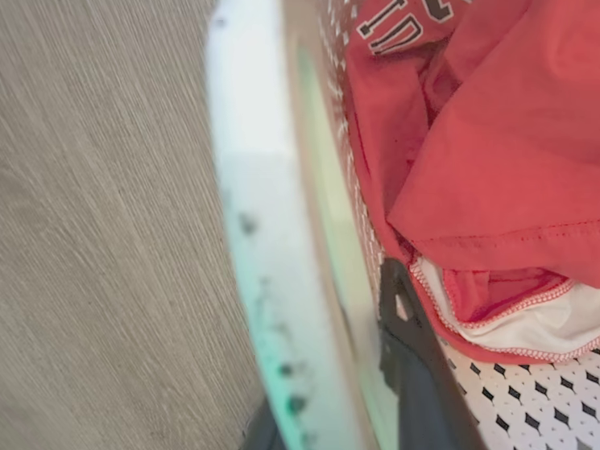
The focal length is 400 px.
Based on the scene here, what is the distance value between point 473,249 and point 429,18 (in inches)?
3.48

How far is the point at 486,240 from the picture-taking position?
0.461ft

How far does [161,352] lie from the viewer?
16.04 inches

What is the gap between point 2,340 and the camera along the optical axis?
0.405 m

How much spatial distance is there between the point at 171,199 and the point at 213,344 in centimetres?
14.9

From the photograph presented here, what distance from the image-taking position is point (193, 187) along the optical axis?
0.350m

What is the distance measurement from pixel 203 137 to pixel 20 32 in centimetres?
14.2

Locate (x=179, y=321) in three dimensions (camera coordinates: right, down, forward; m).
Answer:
(-0.111, 0.090, 0.395)

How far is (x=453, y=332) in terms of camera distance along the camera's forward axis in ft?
0.524

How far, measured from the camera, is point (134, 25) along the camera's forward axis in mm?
308

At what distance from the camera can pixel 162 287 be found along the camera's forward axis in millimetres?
383

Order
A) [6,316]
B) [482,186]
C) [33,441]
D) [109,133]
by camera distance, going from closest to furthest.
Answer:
[482,186] → [109,133] → [6,316] → [33,441]

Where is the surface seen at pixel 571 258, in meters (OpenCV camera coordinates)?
(0.105, 0.013, 0.137)

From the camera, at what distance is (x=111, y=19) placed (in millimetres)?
307

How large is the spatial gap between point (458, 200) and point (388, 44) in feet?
0.210

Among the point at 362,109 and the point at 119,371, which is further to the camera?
the point at 119,371

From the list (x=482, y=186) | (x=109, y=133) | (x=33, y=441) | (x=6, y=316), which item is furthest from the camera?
(x=33, y=441)

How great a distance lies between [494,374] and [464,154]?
0.101 m

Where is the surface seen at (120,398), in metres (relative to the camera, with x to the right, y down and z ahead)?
(-0.177, 0.174, 0.429)

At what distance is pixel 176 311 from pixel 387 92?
0.313 metres

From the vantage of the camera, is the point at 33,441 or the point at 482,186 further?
the point at 33,441

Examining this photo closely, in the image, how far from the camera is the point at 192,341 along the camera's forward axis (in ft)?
1.325

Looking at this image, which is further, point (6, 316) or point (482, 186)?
point (6, 316)
